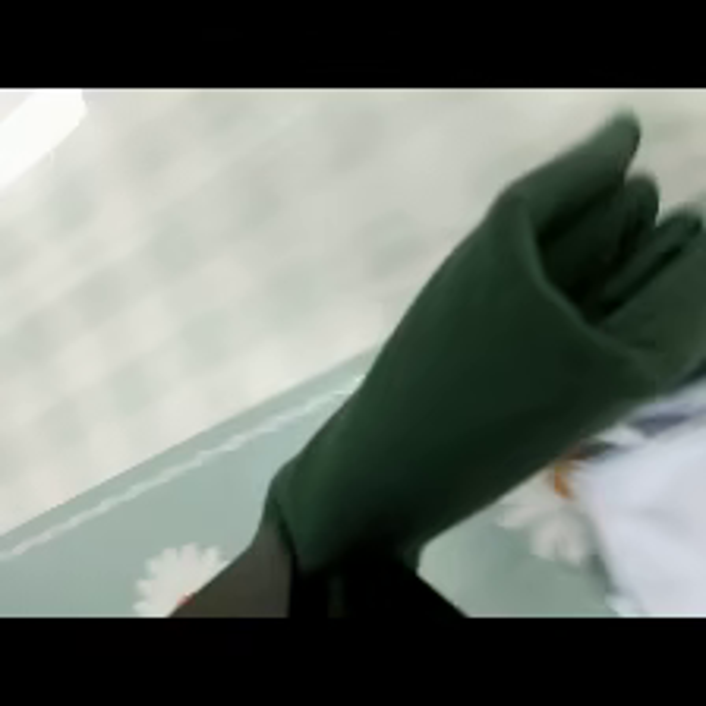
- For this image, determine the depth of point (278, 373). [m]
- 0.538 meters
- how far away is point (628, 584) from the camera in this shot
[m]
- 0.444 meters
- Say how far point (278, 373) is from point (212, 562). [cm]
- 16.2 centimeters
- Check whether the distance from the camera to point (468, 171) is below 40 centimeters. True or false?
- false
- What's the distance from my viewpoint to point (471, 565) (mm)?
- 495 millimeters
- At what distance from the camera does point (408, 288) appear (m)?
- 0.495 meters
